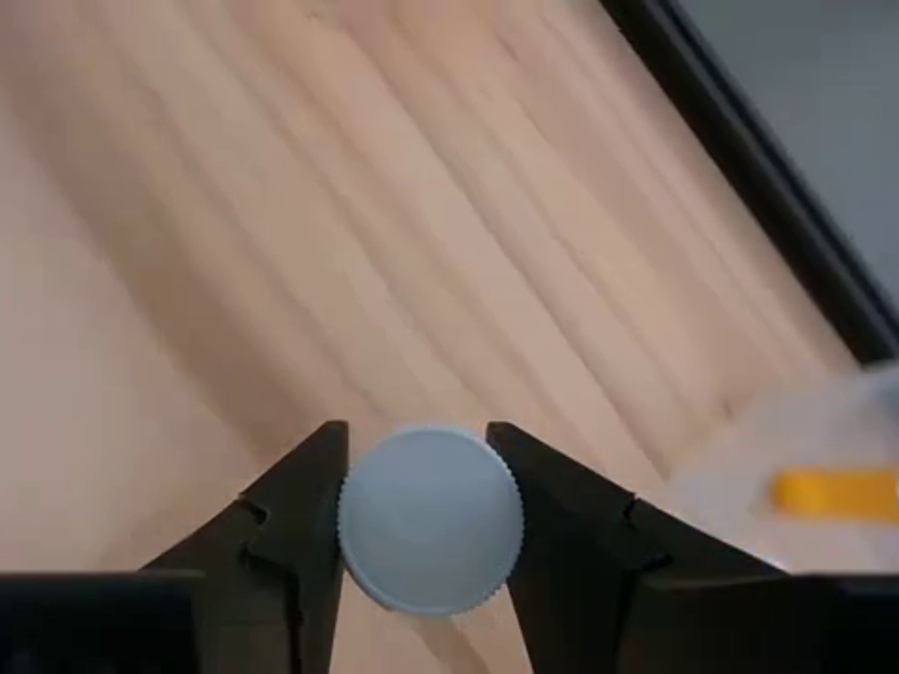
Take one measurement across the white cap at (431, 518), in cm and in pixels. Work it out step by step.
True size ≈ 2.6 cm
Edge pixels: (431, 425), (431, 615)
Apparent size = 615 - 425 = 190 px
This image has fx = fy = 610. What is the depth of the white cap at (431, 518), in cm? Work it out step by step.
Distance from the camera = focal length · true size / apparent size = 610 · 2.6 / 190 = 8.3 cm
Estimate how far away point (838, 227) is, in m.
0.312
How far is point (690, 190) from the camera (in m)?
0.307
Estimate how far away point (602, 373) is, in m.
0.277
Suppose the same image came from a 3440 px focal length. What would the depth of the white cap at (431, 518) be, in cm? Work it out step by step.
Distance from the camera = focal length · true size / apparent size = 3440 · 2.6 / 190 = 47.1 cm
